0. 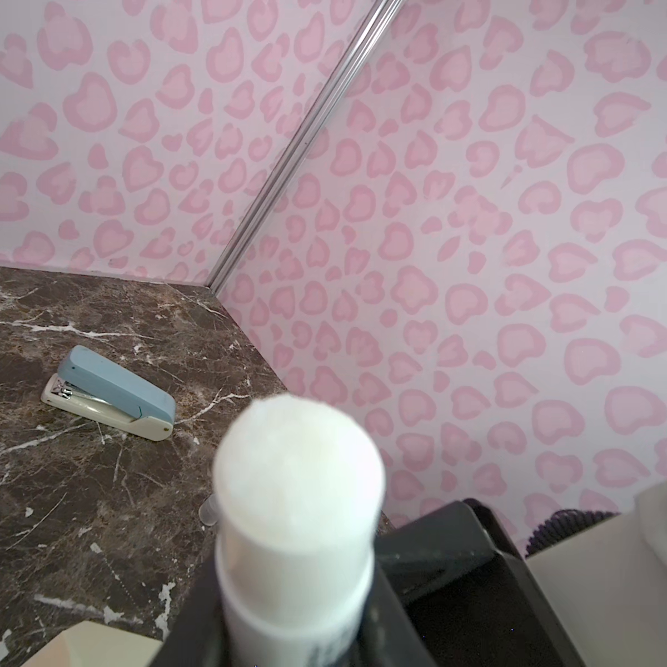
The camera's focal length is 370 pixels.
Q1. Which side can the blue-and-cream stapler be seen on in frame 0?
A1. Left

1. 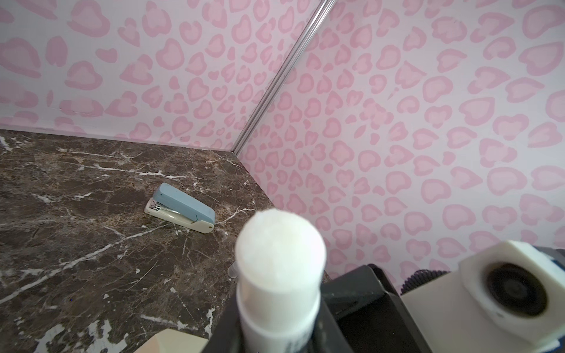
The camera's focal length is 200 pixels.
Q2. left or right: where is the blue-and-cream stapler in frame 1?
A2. Left

